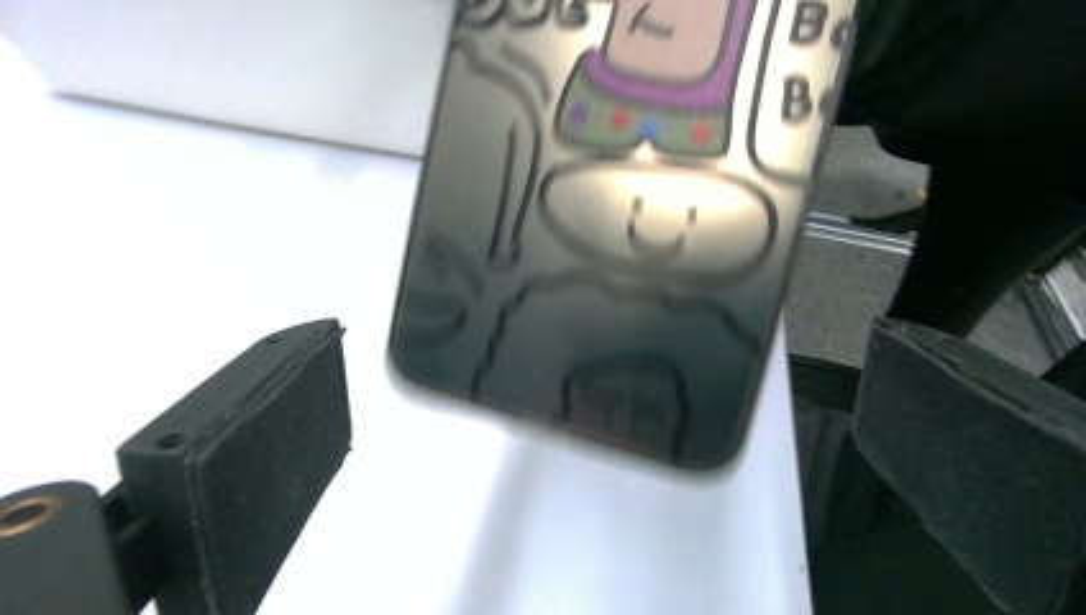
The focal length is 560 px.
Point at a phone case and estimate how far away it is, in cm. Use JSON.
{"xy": [636, 114], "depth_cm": 11.5}
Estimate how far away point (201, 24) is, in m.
0.257
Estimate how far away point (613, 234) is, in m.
0.117
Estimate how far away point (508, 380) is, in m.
0.122
